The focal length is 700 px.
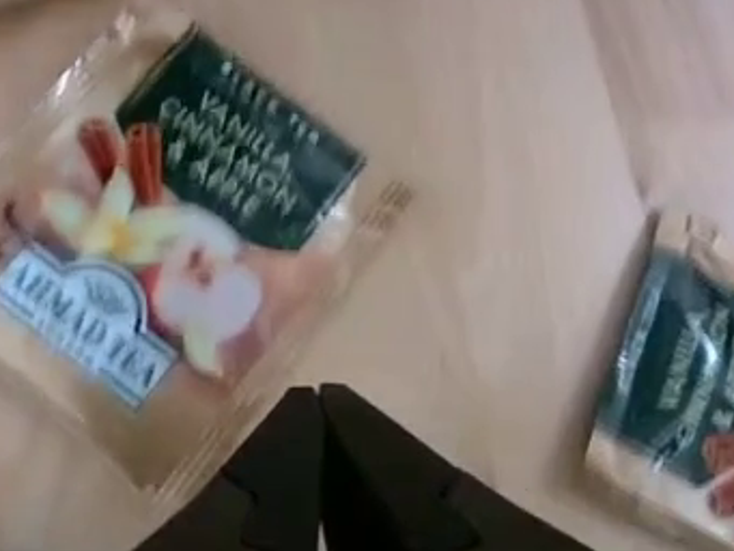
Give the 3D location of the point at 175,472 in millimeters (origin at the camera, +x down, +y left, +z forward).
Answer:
(34, 33, 115)

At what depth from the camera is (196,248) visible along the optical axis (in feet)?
0.419

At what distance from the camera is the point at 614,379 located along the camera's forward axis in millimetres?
144

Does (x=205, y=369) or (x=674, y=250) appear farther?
(x=674, y=250)

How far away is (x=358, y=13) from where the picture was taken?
0.154 meters

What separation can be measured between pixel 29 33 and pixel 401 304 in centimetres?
9.0

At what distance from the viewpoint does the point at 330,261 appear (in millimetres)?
135

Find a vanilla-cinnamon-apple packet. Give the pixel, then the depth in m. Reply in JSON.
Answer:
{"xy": [136, 248], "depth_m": 0.124}

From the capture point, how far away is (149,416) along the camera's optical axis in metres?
0.117

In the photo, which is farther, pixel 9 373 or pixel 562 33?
pixel 562 33

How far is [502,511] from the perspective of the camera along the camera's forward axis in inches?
2.77

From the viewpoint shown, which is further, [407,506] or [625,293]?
[625,293]

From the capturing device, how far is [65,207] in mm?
122

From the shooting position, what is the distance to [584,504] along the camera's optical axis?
0.137 m

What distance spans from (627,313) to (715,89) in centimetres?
6.3

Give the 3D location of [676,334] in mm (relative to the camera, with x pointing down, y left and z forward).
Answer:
(12, -61, 151)

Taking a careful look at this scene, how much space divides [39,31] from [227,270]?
61mm

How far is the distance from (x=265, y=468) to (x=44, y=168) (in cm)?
8.0
